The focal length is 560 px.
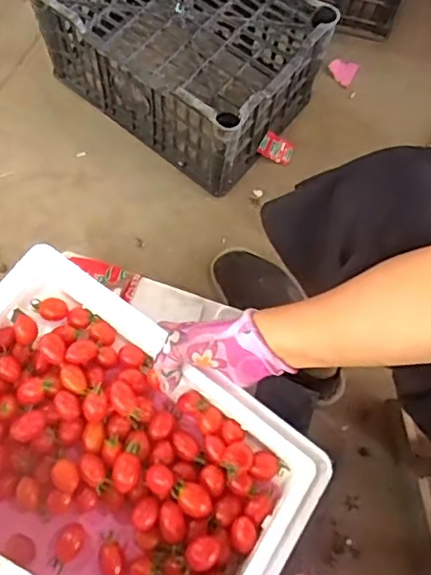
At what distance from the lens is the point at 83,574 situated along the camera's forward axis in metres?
0.525

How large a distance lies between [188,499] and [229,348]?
0.429ft

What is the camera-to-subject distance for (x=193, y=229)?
893 mm

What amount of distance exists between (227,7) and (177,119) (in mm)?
183

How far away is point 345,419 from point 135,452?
1.292 ft

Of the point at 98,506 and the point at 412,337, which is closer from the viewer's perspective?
the point at 412,337

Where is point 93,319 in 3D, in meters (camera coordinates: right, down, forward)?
(-0.124, 0.029, 0.573)

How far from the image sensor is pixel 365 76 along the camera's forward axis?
3.207 ft

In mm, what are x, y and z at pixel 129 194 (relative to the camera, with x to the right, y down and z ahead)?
(-140, -154, 896)

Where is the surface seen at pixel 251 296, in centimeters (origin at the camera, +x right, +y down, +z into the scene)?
(4.6, 0.6, 80.1)

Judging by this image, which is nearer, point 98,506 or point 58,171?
point 98,506

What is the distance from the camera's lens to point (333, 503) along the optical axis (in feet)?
1.814

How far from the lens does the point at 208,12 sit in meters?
0.778

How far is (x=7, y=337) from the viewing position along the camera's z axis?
0.560 m

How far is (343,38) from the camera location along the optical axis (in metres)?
1.003

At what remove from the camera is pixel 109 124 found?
92.3cm

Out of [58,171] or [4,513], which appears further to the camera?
[58,171]

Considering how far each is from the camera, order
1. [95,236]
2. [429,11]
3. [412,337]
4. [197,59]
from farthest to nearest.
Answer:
[429,11] → [95,236] → [197,59] → [412,337]

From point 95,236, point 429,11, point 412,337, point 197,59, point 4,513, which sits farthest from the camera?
point 429,11

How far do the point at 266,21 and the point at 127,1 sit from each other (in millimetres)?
210

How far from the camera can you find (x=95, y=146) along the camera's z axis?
92.0cm

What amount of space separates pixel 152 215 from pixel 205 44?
27.9 centimetres

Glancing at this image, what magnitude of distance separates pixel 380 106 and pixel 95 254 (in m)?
0.556
